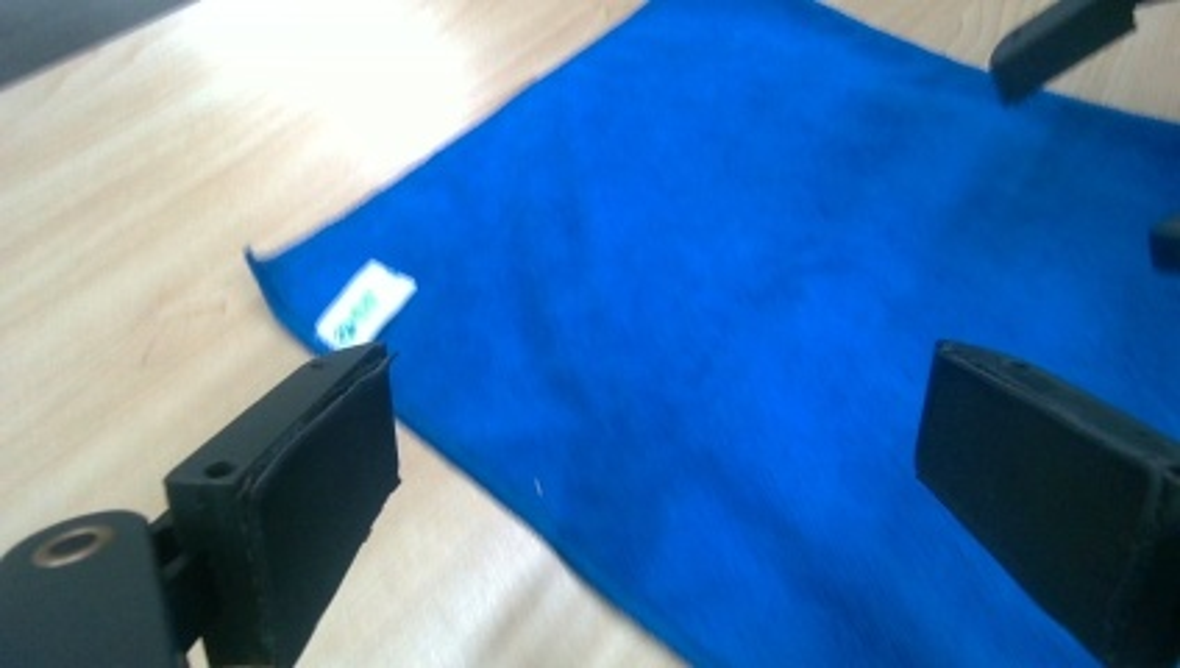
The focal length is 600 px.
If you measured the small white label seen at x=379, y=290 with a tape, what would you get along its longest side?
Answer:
3.5 cm.
